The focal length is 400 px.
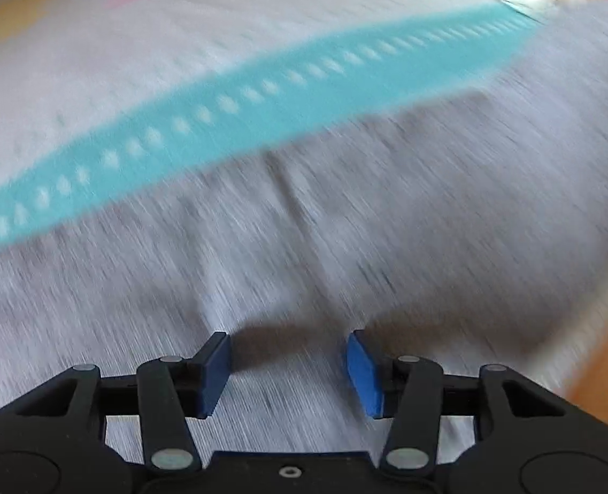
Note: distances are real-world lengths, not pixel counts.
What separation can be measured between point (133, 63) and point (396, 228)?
25.3 centimetres

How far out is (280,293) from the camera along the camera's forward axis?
0.18m

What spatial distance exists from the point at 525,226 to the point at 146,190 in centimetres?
21.1

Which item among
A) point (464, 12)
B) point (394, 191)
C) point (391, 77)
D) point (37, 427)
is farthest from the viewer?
point (464, 12)

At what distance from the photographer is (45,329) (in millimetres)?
167

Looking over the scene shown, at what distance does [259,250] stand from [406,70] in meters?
0.19

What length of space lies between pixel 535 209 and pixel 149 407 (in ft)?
0.71

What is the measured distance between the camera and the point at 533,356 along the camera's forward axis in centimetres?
16.2

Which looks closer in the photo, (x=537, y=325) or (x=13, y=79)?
(x=537, y=325)

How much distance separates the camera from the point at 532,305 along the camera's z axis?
17.5 centimetres

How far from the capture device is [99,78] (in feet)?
0.93

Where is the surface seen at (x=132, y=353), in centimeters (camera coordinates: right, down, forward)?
(-7.6, 4.7, 16.3)

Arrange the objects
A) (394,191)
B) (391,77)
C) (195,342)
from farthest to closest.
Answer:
(391,77), (394,191), (195,342)

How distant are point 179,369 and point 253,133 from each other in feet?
0.56

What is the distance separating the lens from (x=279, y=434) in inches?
5.83

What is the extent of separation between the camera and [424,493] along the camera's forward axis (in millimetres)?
54

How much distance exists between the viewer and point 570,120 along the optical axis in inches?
9.86

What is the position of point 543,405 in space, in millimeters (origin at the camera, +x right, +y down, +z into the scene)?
(55, 36, 75)

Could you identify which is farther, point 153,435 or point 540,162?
point 540,162

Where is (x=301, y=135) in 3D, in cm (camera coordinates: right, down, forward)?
(-0.2, -6.6, 23.5)

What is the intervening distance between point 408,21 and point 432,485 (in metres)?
0.37

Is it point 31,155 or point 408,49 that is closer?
point 31,155

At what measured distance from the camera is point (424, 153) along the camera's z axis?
0.23 metres
